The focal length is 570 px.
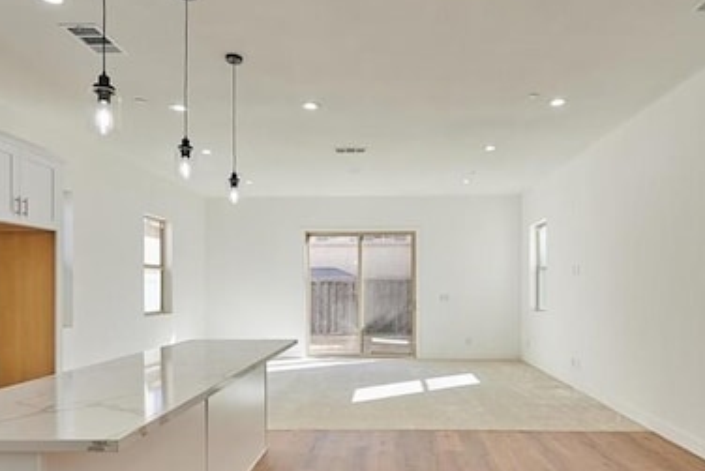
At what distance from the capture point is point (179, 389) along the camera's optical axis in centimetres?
217

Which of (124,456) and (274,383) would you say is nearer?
(124,456)

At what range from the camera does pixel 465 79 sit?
414cm

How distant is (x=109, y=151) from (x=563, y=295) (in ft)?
18.5

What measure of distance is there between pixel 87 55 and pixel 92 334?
10.8 feet

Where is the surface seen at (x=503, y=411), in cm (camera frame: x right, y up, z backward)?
(148, -173, -539)

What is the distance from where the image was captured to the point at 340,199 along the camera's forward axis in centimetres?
964

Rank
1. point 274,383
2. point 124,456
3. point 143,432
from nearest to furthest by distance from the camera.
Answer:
point 143,432 < point 124,456 < point 274,383

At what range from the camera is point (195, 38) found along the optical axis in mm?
3519

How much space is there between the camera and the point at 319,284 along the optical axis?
976 cm

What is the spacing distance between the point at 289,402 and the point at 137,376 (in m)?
3.60

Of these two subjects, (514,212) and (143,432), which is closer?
(143,432)

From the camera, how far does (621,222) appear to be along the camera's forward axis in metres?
5.31

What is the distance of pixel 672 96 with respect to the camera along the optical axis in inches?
173

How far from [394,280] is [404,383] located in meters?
2.93

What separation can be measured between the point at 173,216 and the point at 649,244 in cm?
636

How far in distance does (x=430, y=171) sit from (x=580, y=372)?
314 centimetres

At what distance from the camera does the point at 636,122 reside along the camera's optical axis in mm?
5025

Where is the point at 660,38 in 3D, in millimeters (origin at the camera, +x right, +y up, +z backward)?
(1862, 1178, -3422)

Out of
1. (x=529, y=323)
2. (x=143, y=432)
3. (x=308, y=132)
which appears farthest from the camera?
(x=529, y=323)

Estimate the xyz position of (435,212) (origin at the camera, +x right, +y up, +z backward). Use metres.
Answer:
(1.41, 0.36, -9.47)

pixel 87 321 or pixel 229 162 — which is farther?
pixel 229 162

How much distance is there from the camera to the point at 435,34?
3.42 metres
